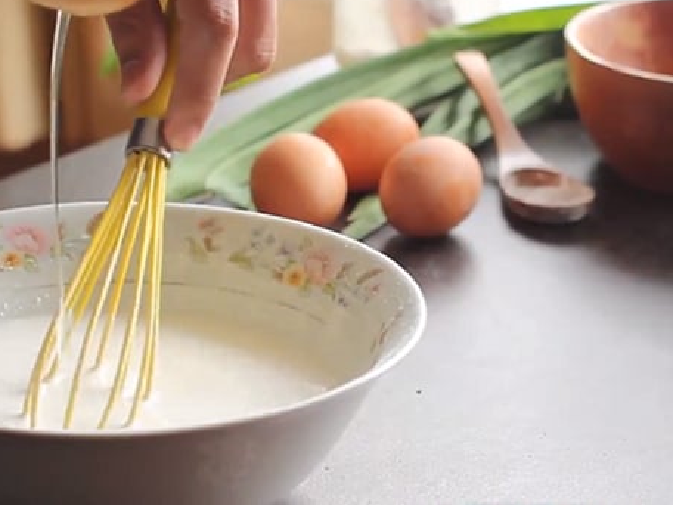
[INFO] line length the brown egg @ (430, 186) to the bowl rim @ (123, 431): 0.32 m
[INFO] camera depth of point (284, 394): 0.89 m
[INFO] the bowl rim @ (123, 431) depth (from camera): 0.79 m
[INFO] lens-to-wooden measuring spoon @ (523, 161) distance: 1.16 m
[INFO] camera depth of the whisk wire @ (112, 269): 0.92 m
